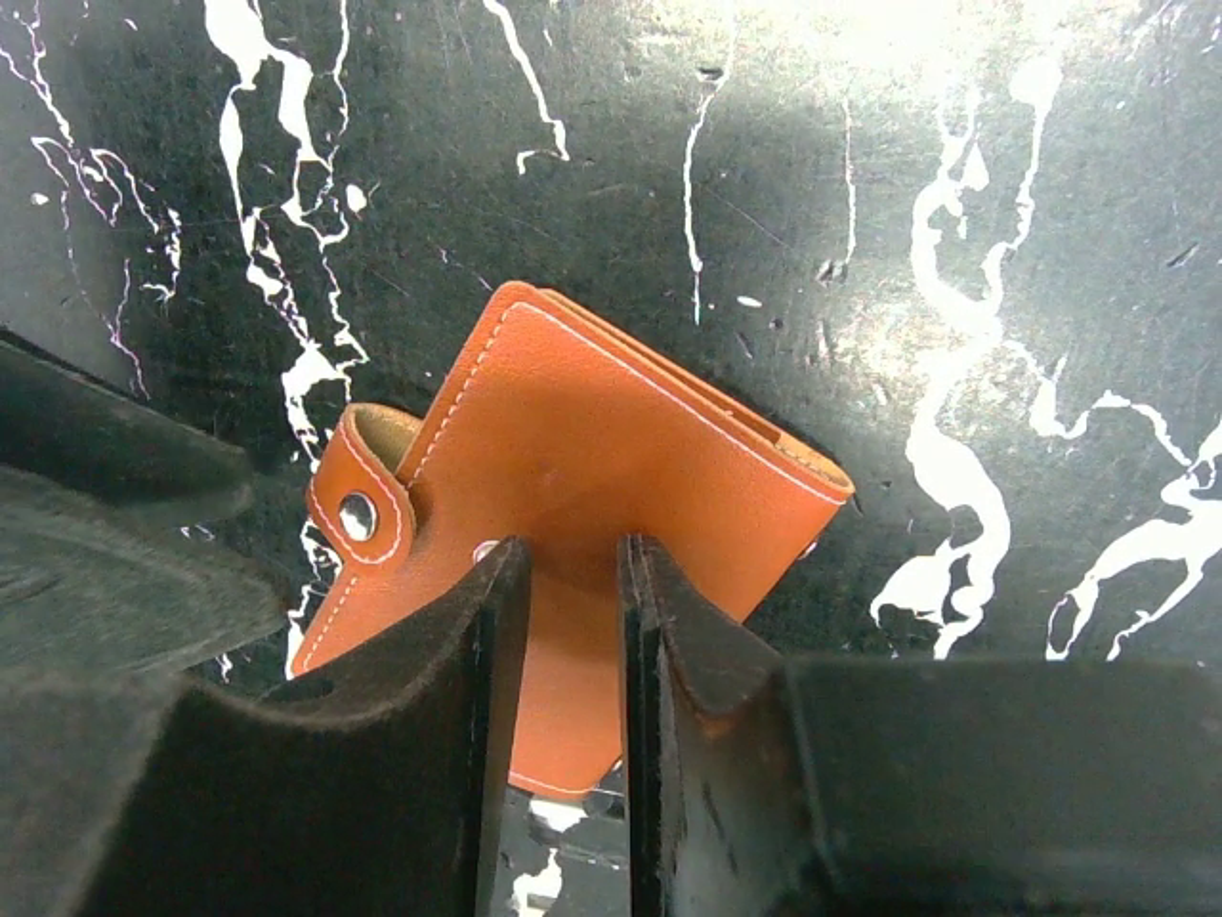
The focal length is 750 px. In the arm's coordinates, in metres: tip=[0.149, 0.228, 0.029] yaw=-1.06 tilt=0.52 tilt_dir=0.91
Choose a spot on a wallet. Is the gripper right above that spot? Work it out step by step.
Wallet: pixel (569, 440)
Going straight down, the gripper lands at: (572, 549)
Error right in the image ≈ -0.001 m
Error up in the image ≈ 0.023 m
Image right, in the arm's axes = (cos(yaw), sin(yaw)) = (cos(-1.06), sin(-1.06)) = (0.489, -0.872)
Image up, in the arm's axes = (-sin(yaw), cos(yaw)) = (0.872, 0.489)
Move = error right × image right + error up × image up = -0.001 × (0.489, -0.872) + 0.023 × (0.872, 0.489) = (0.020, 0.012) m
Goal = tip + move = (0.149, 0.228) + (0.020, 0.012) = (0.169, 0.240) m
Distance to move = √(0.020² + 0.012²) = 0.023 m
Lined up (within 0.02 m)? 0.023 ≥ 0.02, so no
